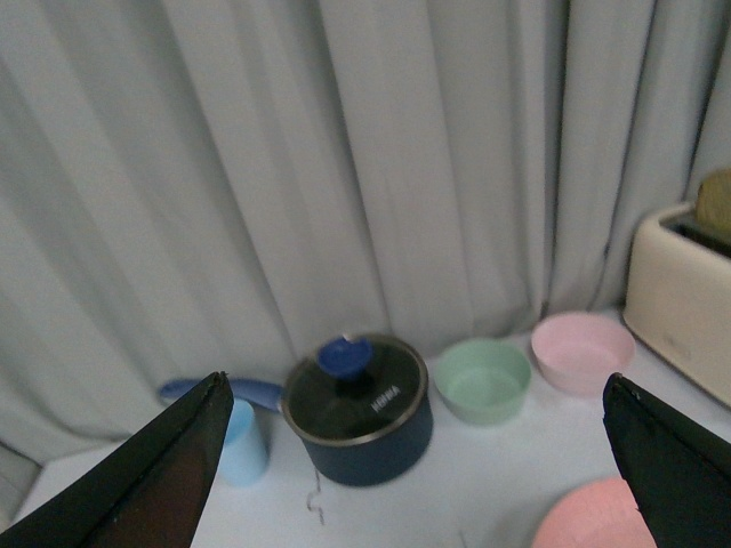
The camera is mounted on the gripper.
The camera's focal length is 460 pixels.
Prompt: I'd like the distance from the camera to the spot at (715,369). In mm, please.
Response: 480

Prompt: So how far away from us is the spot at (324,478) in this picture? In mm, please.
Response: 528

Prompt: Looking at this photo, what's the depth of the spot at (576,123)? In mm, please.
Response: 468

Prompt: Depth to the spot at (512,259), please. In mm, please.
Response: 570

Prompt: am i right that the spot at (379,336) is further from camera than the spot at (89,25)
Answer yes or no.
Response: yes

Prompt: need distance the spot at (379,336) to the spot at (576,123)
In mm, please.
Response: 321

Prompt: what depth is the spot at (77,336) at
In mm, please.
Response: 507

